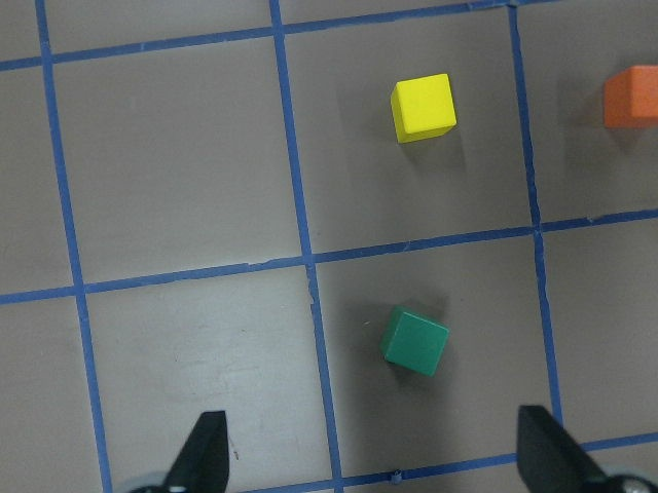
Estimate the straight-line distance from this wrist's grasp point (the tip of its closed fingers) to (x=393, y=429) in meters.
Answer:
0.370

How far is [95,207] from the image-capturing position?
0.490 meters

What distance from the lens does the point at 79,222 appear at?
490 millimetres

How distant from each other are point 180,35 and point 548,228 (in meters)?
0.430

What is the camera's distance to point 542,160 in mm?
497

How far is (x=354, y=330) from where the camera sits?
19.60 inches

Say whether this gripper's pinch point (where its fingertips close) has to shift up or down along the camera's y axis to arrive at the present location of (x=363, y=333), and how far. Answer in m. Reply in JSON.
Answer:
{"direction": "down", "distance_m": 0.031}

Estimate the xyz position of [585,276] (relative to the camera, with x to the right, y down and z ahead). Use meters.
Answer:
(0.267, 0.030, 0.501)

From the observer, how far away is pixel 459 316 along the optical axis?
19.67 inches

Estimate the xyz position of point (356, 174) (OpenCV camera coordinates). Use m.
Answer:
(0.025, -0.077, 0.494)

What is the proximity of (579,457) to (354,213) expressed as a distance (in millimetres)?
393

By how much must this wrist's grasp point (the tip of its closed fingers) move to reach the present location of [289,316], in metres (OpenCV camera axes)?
(-0.057, 0.014, 0.336)

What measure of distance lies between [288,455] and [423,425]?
145mm

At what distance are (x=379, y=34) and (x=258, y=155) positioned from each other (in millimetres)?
177

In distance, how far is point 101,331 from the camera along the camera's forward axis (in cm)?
49.3

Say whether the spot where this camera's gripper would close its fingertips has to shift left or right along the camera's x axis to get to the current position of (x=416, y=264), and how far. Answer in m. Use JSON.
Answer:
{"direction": "right", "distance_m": 0.076}

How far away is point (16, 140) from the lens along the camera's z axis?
0.487 m

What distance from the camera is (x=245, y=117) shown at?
49.1 cm

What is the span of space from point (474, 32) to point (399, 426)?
1.373 ft

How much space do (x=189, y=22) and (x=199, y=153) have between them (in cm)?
13.5

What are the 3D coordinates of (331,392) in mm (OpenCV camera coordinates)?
(0, 151, 499)

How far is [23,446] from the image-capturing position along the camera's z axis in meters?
0.494
